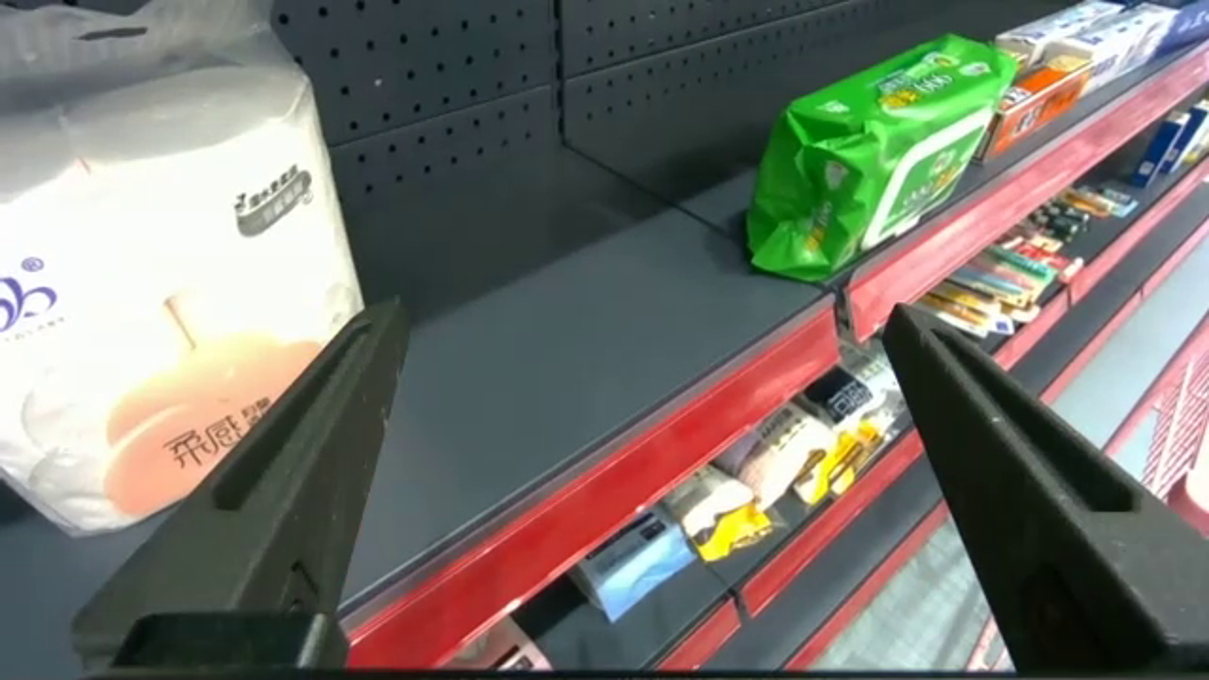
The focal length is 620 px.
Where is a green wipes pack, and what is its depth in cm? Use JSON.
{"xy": [875, 140], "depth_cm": 33.8}
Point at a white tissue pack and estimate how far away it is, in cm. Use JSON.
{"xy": [182, 293], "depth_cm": 25.3}
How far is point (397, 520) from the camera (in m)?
0.29
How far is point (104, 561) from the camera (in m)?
0.29
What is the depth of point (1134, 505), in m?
0.08
